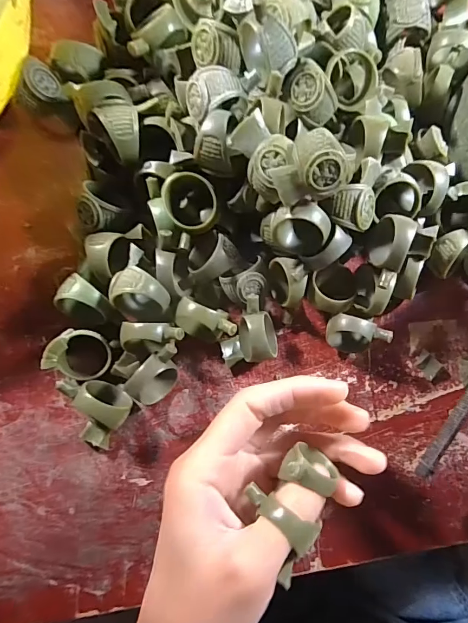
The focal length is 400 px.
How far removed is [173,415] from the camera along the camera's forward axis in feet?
0.692

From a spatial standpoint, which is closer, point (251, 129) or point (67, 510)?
point (251, 129)

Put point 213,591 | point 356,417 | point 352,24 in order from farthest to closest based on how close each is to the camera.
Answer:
point 352,24 > point 356,417 > point 213,591

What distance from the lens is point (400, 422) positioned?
20.2cm

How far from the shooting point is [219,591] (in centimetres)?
12.7

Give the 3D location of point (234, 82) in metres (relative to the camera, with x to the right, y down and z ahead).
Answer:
(0.003, -0.098, 0.193)

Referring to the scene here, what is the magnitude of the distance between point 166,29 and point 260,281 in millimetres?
128

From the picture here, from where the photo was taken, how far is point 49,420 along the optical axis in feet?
0.705

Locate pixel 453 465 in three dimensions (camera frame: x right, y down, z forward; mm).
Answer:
(123, 86, 195)

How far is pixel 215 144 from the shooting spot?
0.186 metres

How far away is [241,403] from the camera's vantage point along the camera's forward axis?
164 mm

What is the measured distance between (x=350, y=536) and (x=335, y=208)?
166 millimetres

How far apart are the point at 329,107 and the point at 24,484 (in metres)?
0.236

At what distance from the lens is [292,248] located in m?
0.192

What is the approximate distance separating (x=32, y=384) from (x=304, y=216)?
0.531 feet

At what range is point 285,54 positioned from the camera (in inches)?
7.47

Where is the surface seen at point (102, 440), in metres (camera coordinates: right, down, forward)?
(-0.063, 0.066, 0.202)

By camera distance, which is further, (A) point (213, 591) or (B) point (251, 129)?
(B) point (251, 129)

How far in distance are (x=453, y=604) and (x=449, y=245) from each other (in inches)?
12.31

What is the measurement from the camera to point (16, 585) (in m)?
0.196

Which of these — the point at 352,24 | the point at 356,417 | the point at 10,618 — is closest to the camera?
the point at 356,417

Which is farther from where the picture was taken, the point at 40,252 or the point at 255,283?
the point at 40,252

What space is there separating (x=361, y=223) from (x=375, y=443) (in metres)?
0.115
